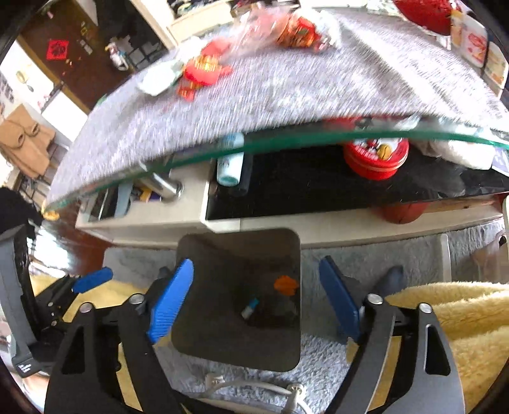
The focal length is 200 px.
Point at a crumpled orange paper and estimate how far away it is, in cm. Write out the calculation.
Pixel: (285, 284)
Edge pixels: (274, 280), (297, 291)
Size in the image = √((297 - 274)² + (291 - 280)²) = 25 px
Real size ≈ 3.1 cm
Distance from the camera = focal length · real size / size in the image = 200 · 3.1 / 25 = 24.8 cm
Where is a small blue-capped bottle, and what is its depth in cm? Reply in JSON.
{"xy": [250, 309], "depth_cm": 22.8}
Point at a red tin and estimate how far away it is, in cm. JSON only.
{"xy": [375, 156], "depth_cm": 22.2}
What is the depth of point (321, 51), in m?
0.148
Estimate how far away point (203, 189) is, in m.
0.336
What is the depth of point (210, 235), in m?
0.284
